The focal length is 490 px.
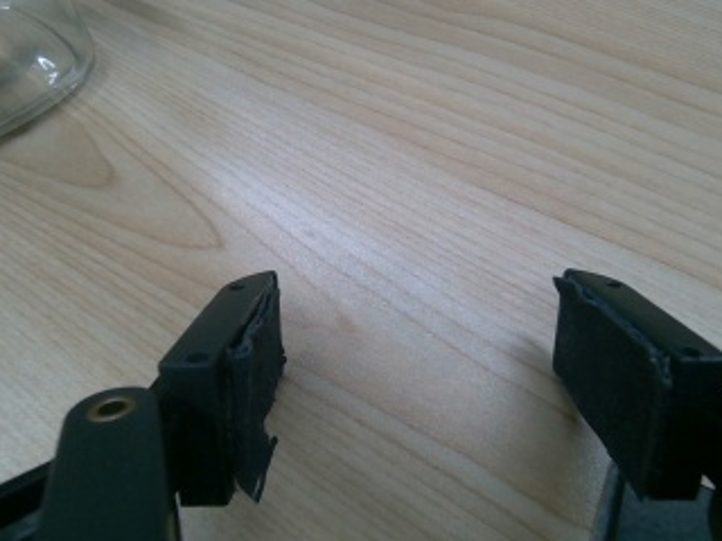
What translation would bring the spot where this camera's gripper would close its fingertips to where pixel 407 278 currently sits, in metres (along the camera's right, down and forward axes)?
(-0.001, -0.004, 0.008)

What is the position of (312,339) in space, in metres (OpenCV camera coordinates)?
(-0.011, 0.016, 0.113)

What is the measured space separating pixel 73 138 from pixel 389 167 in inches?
3.75

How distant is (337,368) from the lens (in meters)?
0.109

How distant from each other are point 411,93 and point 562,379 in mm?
99

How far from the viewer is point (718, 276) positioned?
0.118m

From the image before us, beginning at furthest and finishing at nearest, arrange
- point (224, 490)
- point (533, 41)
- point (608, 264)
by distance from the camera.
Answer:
1. point (533, 41)
2. point (608, 264)
3. point (224, 490)

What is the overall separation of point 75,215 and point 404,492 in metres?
0.110

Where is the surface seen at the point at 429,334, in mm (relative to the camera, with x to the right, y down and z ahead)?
(16, 15, 113)

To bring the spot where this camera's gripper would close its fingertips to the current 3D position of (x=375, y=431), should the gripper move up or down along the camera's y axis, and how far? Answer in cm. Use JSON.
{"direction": "down", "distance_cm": 2.7}

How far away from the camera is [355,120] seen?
0.149 metres

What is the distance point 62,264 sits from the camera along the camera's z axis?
126 millimetres

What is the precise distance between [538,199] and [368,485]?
3.35 inches

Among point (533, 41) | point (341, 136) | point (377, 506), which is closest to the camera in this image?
point (377, 506)

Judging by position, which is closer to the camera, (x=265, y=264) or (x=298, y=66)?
(x=265, y=264)

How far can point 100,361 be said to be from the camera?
0.112 m

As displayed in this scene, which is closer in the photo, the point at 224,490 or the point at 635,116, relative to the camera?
the point at 224,490

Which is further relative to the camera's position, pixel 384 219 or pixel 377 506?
pixel 384 219

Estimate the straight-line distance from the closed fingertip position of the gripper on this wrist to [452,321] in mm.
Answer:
10

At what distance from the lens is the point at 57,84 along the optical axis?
0.160 meters

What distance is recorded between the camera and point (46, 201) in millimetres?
137

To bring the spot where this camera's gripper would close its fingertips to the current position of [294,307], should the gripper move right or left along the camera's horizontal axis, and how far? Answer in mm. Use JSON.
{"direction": "left", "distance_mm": 29}

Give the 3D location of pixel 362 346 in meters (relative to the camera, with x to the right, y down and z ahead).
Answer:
(0.000, 0.017, 0.112)

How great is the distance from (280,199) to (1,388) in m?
0.077

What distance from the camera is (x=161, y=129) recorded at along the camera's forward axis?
0.150 metres

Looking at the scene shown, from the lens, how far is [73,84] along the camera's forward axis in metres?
0.161

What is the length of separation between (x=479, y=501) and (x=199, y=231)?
0.092 meters
